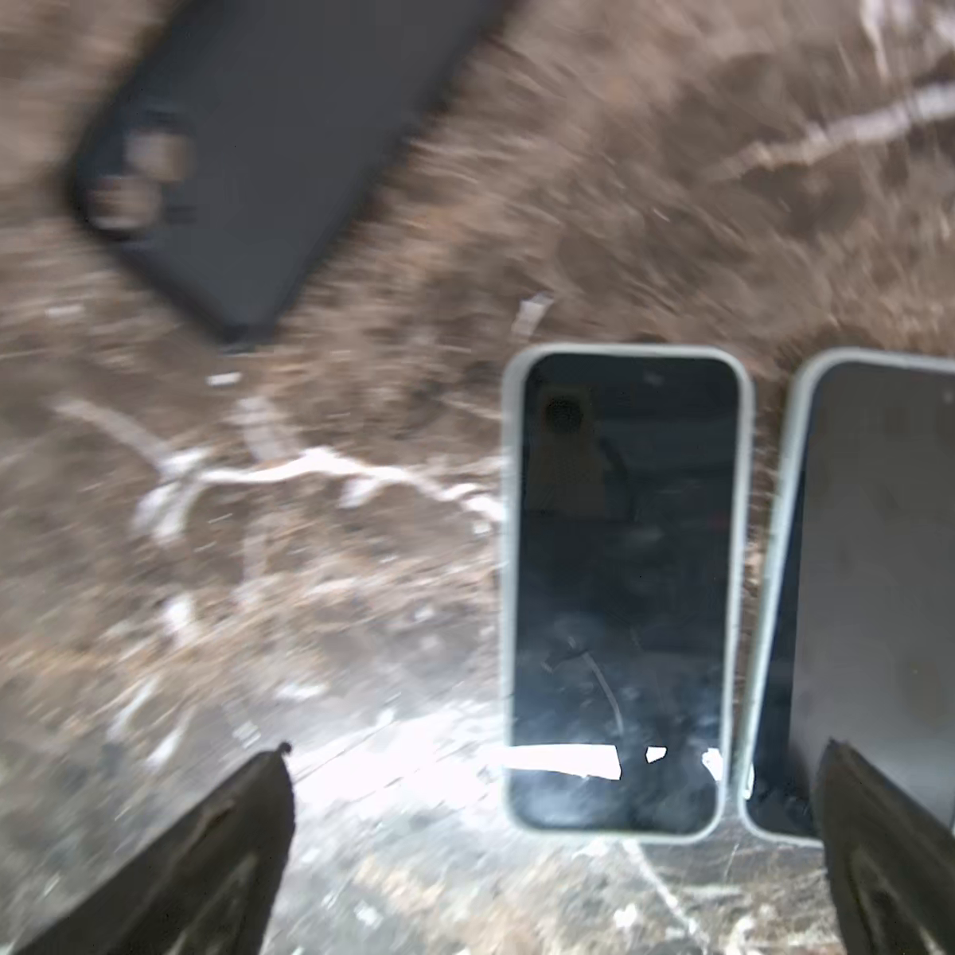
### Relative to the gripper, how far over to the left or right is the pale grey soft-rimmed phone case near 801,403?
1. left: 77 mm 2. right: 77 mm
2

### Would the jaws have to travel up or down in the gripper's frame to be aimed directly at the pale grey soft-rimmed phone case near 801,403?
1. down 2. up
2

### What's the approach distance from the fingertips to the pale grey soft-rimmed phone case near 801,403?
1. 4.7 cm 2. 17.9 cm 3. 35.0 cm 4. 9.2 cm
4

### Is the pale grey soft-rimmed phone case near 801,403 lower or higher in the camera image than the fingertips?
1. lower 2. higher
2

